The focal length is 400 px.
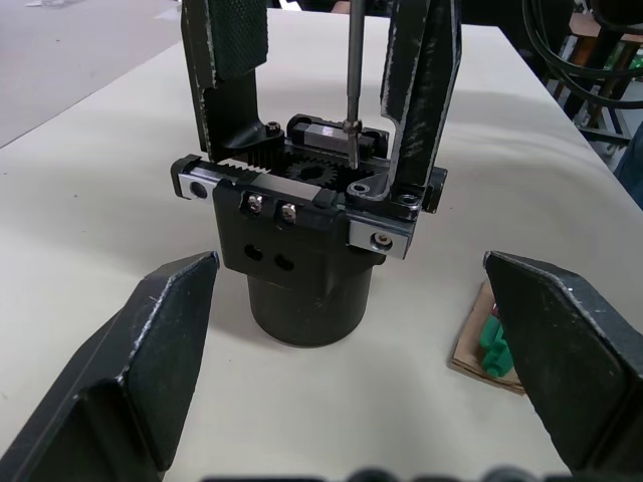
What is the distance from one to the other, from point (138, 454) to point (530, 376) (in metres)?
0.075

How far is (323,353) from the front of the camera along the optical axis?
5.77 inches

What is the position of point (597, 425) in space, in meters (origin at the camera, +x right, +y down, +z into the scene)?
(0.044, 0.030, 0.062)

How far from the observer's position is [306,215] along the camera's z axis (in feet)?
0.341

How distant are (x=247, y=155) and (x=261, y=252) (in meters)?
0.034

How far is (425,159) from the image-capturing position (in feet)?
0.319

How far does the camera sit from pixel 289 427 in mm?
124

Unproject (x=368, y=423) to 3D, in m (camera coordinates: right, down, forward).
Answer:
(0.015, 0.060, 0.126)

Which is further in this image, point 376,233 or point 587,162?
point 587,162

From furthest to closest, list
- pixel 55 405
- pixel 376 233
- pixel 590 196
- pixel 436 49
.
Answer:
pixel 590 196
pixel 376 233
pixel 436 49
pixel 55 405

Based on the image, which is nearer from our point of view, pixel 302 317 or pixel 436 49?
pixel 436 49

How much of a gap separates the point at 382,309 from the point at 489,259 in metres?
0.072

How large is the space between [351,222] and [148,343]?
5.9 centimetres

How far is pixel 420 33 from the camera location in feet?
0.259

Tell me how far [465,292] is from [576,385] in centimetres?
10.7

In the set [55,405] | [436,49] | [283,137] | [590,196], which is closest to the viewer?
[55,405]

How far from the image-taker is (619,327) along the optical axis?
6.3 centimetres

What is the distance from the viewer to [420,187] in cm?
10.3

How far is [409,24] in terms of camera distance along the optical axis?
0.259 ft

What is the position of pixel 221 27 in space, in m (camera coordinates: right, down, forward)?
(-0.026, -0.055, 0.103)

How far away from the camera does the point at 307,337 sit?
14.5 cm

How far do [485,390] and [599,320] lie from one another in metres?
0.082

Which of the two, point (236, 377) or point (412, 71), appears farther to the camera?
point (236, 377)
